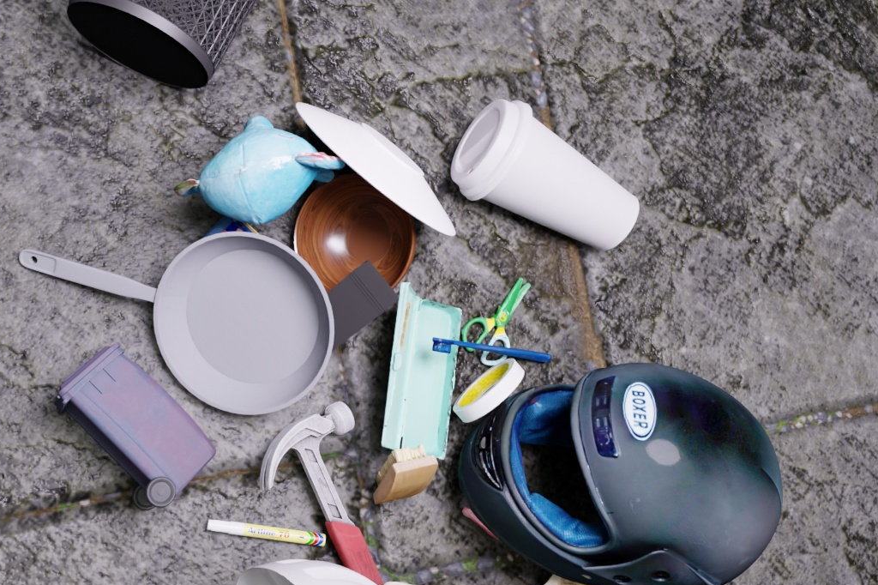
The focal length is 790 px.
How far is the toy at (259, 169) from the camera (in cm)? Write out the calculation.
Edge pixels: (174, 189), (343, 164)
True size across the line of sight ≈ 18.6 cm
Size in pixels = √((343 − 174)² + (189 − 164)²) = 171 px
Depth = focal length × true size ÷ size in pixels = 790 × 18.6 ÷ 171 = 85.9 cm
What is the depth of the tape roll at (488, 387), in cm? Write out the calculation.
Edge pixels: (458, 417), (519, 363)
True size across the line of sight ≈ 9.6 cm
Size in pixels = √((519 − 458)² + (417 − 363)²) = 81 px
Depth = focal length × true size ÷ size in pixels = 790 × 9.6 ÷ 81 = 93.6 cm
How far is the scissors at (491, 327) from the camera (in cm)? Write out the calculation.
Edge pixels: (462, 339), (530, 283)
True size across the line of sight ≈ 11.1 cm
Size in pixels = √((530 − 462)² + (339 − 283)²) = 88 px
Depth = focal length × true size ÷ size in pixels = 790 × 11.1 ÷ 88 = 99.6 cm
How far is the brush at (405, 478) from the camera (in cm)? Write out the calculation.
Edge pixels: (377, 475), (434, 474)
True size across the line of sight ≈ 6.4 cm
Size in pixels = √((434 − 377)² + (475 − 474)²) = 57 px
Depth = focal length × true size ÷ size in pixels = 790 × 6.4 ÷ 57 = 88.7 cm
